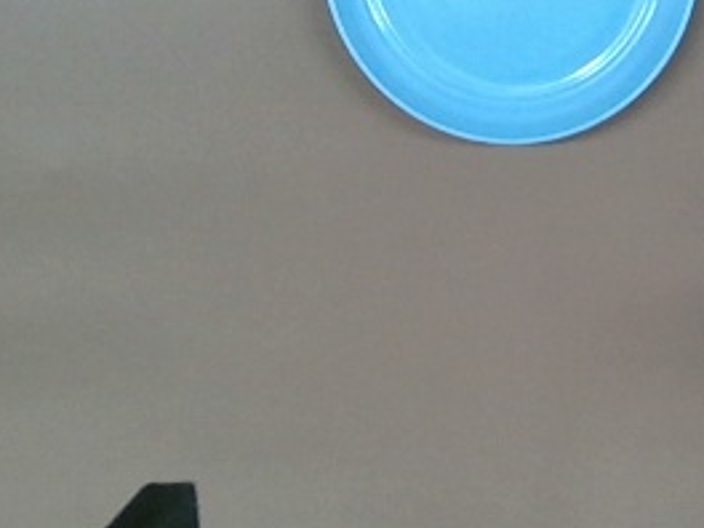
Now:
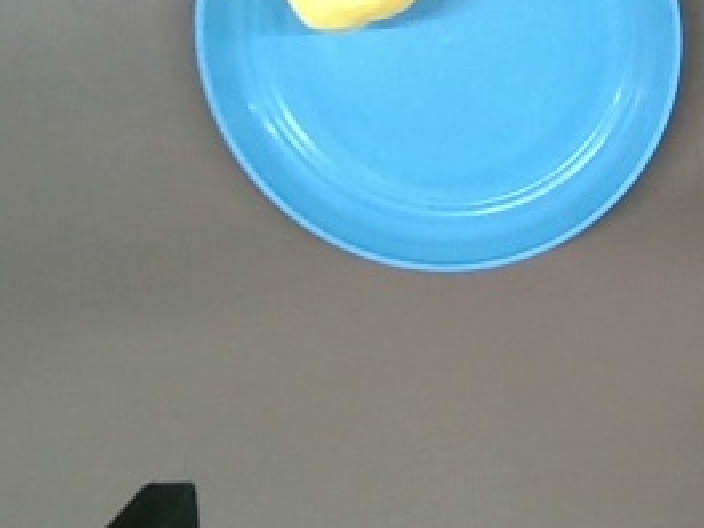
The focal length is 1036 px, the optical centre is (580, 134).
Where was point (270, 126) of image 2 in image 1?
[370, 19]
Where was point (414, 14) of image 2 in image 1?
out of view
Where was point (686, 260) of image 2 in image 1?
[693, 151]
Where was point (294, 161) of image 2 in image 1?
[387, 49]
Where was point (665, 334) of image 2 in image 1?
[673, 214]
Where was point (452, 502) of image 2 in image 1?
[488, 357]
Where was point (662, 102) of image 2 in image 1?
[682, 12]
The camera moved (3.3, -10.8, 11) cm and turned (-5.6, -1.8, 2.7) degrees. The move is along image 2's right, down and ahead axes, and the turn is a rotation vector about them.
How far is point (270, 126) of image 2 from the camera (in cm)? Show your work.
In image 1: (370, 19)
Lens distortion: small
Without the rotation = (370, 19) rotated by (5.6, 1.8, -2.7) degrees = (393, -74)
Disparity in y = -74 − 126 = -200 px
Pixels from centre = -74 − 134 = -208 px
Depth = (focal length × move down − pixels from centre × move ahead) ÷ disparity = (1036 × (-10.8) − (-208) × 11) ÷ (-200) = (-11188.8 − (-2288)) ÷ (-200) = -8900.8 ÷ (-200) = 44.5 cm
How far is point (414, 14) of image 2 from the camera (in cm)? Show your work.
In image 1: out of view, so can't triangulate
Depth by eye ≈ 43.7 cm
